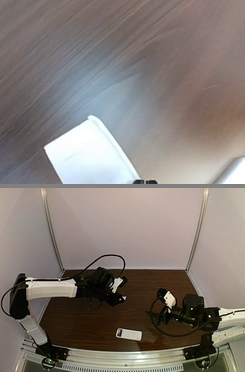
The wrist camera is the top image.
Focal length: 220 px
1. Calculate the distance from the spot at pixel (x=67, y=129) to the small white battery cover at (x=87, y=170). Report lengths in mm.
129
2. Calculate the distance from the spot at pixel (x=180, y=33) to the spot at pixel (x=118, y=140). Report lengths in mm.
150
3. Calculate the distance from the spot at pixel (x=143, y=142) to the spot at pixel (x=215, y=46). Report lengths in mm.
155
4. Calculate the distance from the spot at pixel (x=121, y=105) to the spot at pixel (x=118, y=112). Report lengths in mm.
8
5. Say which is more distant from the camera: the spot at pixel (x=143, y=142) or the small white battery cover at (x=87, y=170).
spot at pixel (x=143, y=142)
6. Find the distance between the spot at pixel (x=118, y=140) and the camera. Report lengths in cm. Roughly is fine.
23
